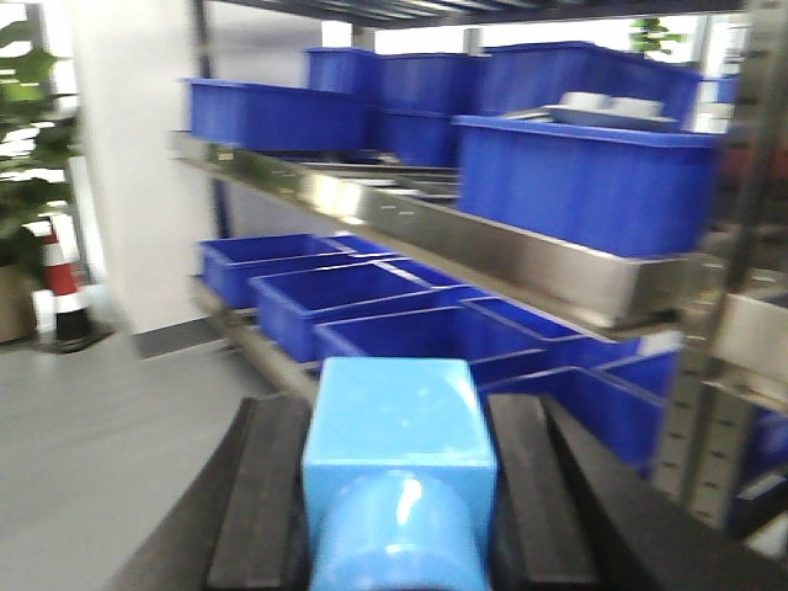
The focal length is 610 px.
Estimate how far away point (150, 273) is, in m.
2.26
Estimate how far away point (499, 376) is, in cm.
139.9
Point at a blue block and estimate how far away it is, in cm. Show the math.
Location: (400, 467)
Edge pixels: (303, 474), (495, 474)
Size in the image = 495 - 303 = 192 px
Actual size ≈ 2.9 cm
Distance from the camera = focal length · actual size / size in the image = 610 · 2.9 / 192 = 9.2 cm
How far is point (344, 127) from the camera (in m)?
1.80
